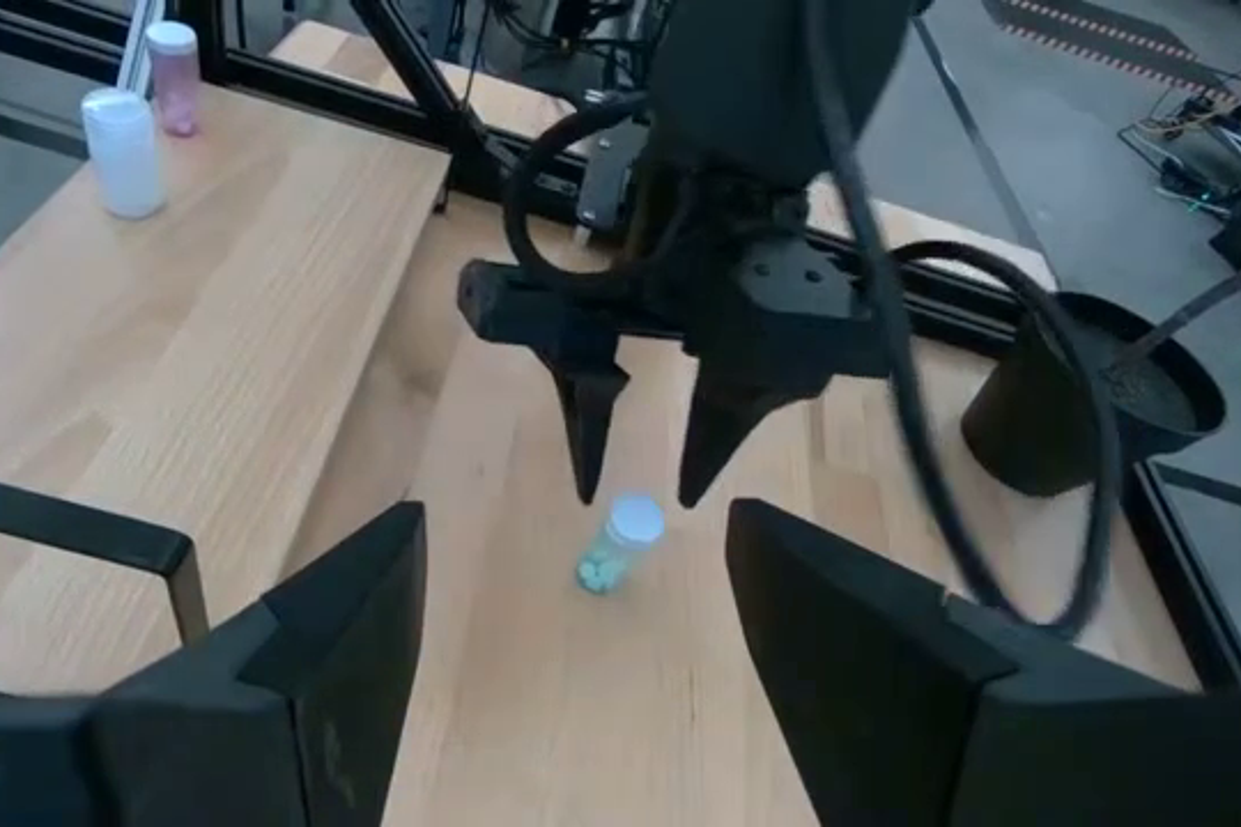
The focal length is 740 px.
For a person standing where the camera is and facing the same way, which hand, left or right, is farther from the pink-topped bottle at (166, 35)?
=> Right
Would cropping away the left half of the photo leave the white bottle at (116, 111) in it?
=> No
Moving the white bottle at (116, 111) the greatest distance sideways to touch a side border, which border, right or left, would it touch?
=> Right
